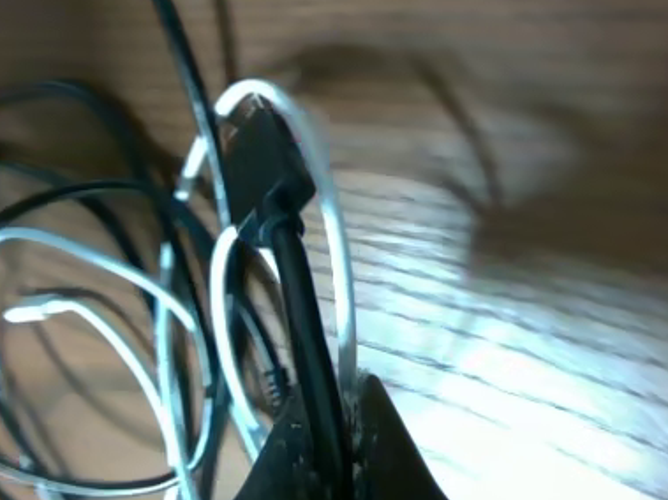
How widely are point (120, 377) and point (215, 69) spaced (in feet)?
0.346

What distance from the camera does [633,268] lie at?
10.6cm

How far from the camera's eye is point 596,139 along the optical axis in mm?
103

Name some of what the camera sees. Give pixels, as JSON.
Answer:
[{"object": "white cable", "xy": [245, 94]}]

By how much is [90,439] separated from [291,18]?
16.0 cm

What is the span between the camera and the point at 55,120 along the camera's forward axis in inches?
6.81

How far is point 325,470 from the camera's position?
2.98 inches

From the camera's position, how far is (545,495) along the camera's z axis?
4.89 inches

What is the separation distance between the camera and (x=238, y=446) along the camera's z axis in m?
0.167

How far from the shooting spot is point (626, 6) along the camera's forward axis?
0.316 ft

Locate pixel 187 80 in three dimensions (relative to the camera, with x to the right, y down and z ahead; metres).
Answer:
(-0.037, -0.043, 0.141)

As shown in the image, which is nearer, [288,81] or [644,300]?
[644,300]

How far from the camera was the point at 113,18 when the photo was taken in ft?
0.500

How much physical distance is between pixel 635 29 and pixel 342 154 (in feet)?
0.201

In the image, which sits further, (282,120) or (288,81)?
(288,81)

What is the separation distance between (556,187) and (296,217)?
50mm

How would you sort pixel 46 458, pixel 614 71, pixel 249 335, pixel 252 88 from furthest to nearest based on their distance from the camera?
pixel 46 458 > pixel 249 335 > pixel 252 88 > pixel 614 71

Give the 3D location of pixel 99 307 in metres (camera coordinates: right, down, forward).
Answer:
(-0.075, 0.018, 0.183)
